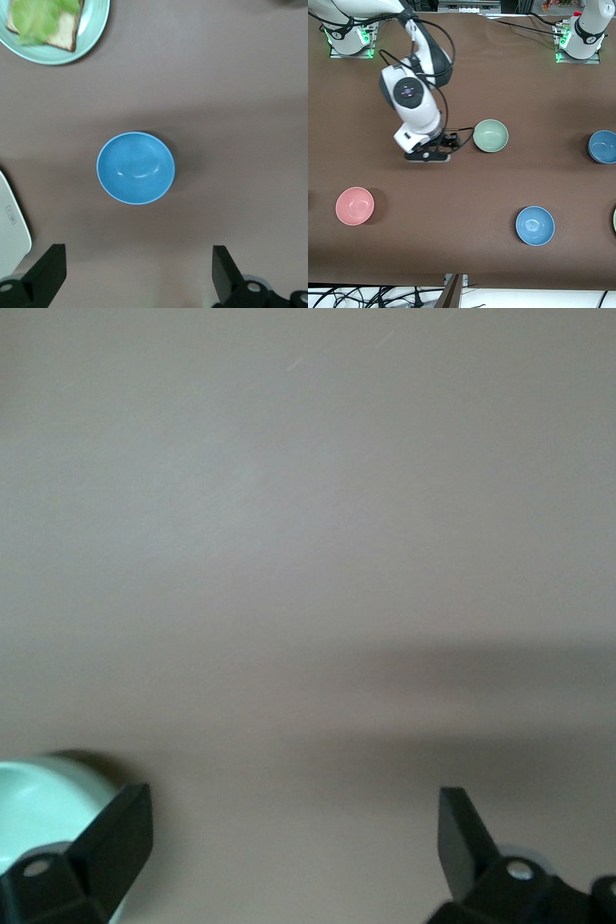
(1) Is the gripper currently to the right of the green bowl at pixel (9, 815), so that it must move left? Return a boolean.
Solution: True
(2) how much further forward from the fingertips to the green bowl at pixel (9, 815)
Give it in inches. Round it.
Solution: 6
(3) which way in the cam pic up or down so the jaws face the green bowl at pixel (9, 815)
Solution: down
